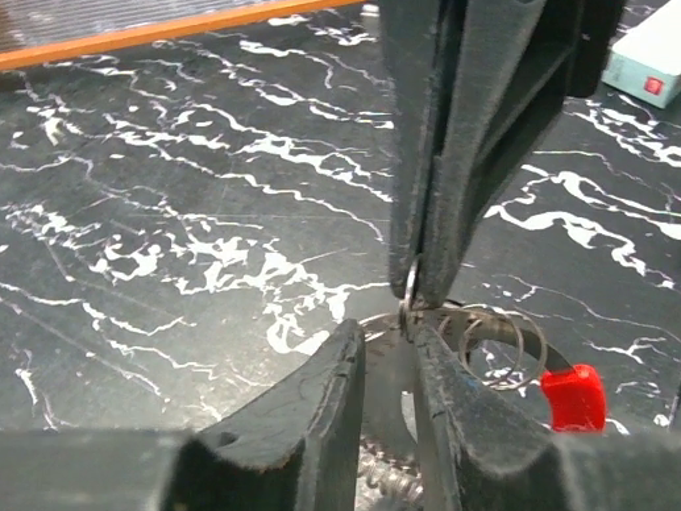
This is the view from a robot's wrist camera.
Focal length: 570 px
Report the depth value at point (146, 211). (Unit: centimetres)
40.7cm
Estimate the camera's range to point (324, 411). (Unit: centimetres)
8.6cm
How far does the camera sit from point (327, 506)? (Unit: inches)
3.3in
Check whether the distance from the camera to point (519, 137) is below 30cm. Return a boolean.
True
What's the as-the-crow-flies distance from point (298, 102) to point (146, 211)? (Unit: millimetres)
151mm
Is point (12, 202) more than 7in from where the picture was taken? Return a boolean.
True
